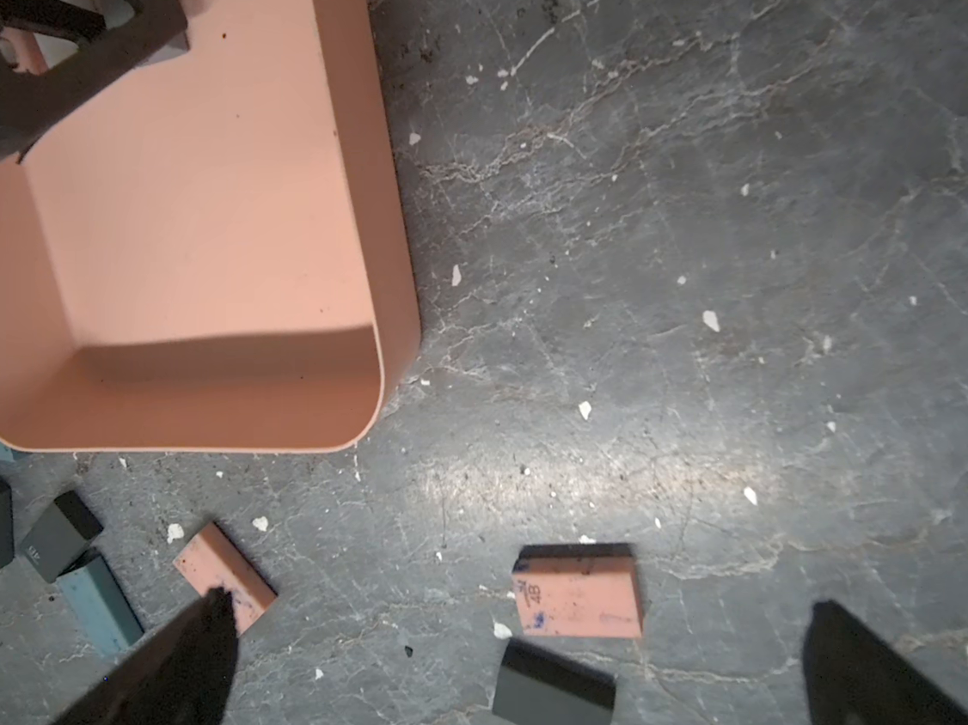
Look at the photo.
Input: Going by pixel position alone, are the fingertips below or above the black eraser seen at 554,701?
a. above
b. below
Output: a
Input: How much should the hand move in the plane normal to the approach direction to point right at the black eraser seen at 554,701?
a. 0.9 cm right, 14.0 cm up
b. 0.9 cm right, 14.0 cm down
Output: b
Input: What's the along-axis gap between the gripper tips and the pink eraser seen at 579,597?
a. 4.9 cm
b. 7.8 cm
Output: b
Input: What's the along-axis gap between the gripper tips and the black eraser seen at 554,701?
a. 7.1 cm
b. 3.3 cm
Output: a
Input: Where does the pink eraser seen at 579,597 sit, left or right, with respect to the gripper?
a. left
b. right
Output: b
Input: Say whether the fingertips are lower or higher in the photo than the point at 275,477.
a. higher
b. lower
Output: b
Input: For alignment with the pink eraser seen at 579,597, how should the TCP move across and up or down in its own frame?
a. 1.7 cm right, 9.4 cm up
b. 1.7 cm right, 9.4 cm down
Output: b
